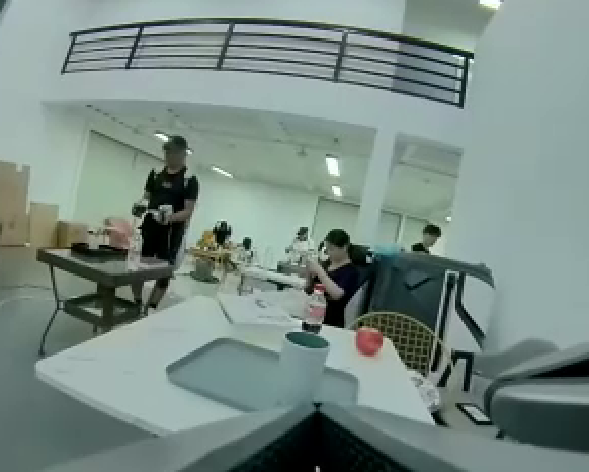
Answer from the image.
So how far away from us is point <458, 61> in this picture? 3.16 meters.
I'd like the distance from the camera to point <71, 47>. 4.28 meters.
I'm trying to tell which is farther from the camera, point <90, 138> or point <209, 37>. Point <90, 138>.
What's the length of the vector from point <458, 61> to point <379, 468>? 4.26 meters.
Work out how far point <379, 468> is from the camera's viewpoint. 0.07 meters.
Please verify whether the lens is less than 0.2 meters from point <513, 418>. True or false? True.
